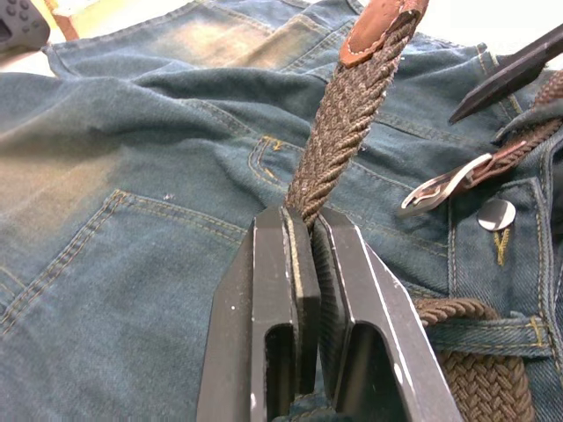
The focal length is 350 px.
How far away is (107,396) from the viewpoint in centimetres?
16.2

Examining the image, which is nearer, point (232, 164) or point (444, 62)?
point (232, 164)

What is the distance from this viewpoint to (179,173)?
25.6 centimetres

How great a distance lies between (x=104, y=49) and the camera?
398mm

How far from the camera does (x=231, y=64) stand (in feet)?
1.136

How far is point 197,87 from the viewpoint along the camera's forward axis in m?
0.303

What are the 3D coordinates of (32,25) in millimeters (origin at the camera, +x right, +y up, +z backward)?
(-307, 232, -432)

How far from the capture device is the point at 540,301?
5.57 inches

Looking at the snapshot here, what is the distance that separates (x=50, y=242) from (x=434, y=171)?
0.843ft

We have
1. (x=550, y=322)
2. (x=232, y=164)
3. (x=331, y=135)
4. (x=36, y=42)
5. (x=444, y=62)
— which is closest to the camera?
(x=331, y=135)

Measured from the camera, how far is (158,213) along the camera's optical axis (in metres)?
0.236

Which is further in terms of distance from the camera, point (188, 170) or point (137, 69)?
point (137, 69)

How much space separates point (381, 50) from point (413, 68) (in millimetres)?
240

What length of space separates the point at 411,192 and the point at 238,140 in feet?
0.422

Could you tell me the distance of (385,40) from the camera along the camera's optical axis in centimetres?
9.5

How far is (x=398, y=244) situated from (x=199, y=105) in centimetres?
18.2

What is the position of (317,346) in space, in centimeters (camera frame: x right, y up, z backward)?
(0.7, -2.5, -6.6)

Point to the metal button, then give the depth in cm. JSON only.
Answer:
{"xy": [497, 214], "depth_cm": 17.7}

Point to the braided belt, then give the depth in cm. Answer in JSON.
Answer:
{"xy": [343, 132], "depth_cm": 9.2}
